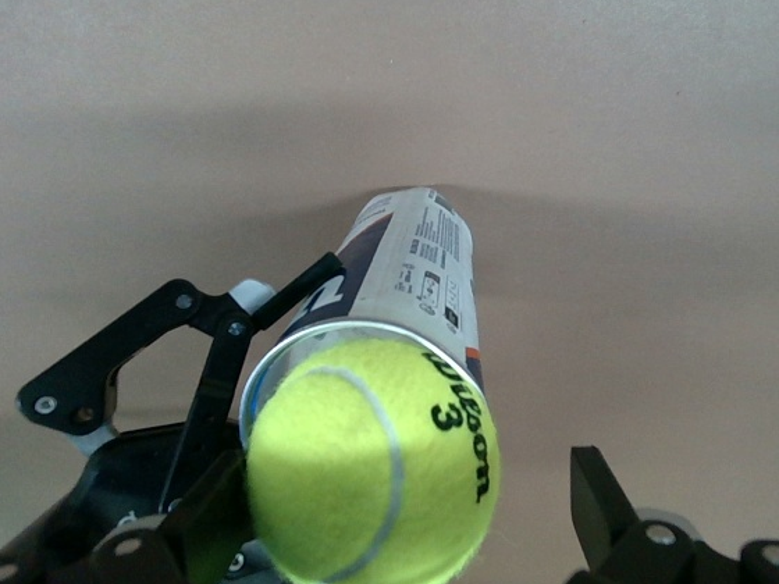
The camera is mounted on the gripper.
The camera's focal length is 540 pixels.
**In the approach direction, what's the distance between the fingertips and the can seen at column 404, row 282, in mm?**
Roughly 25mm

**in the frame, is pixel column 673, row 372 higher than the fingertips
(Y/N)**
Y

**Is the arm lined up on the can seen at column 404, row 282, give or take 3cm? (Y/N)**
N

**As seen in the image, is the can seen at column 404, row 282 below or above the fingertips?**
Above

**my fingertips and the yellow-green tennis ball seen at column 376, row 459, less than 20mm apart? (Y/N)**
N

